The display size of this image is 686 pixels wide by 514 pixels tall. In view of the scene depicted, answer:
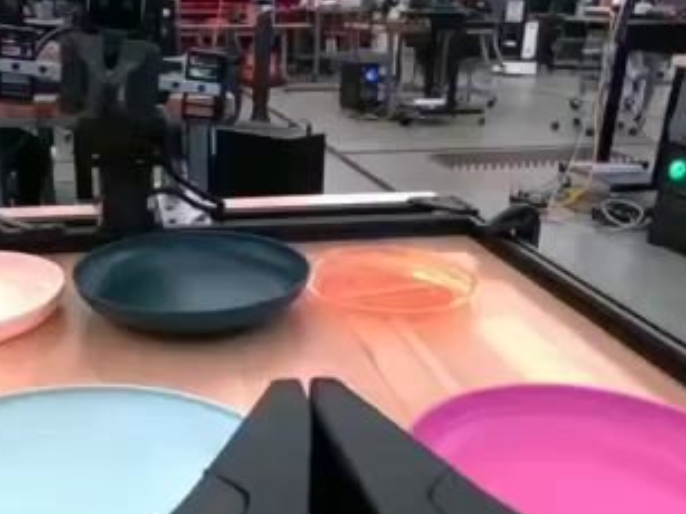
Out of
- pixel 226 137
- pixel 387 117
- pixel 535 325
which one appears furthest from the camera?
pixel 387 117

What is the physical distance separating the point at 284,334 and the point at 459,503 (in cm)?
48.6

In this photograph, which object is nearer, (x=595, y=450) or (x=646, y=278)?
(x=595, y=450)

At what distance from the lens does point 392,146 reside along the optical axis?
5139 mm

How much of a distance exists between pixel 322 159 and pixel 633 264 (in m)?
1.500

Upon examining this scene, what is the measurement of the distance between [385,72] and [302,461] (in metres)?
5.876

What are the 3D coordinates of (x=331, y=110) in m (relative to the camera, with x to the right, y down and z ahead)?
(-0.111, -1.148, 5.886)

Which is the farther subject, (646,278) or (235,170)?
(646,278)

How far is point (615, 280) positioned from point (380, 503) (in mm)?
3351

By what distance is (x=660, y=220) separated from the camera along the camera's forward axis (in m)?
3.713

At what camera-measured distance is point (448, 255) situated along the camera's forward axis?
0.738 meters

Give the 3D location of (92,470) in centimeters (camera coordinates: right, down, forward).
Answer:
(-13.2, 11.3, 36.3)

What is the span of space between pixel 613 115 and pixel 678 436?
4.134 meters

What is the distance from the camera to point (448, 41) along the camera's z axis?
5.644m

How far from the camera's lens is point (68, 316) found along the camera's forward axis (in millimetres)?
563

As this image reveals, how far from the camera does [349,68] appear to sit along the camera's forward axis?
575.7 cm

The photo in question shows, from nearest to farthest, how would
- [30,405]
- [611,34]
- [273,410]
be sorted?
[273,410] < [30,405] < [611,34]

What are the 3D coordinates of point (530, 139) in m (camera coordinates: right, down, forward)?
(1.277, -0.806, 5.387)

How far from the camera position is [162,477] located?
0.363m

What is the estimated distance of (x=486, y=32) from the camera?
566.5 centimetres

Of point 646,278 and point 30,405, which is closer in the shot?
point 30,405

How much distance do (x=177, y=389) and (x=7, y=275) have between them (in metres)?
0.265

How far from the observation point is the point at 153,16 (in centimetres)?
57.6
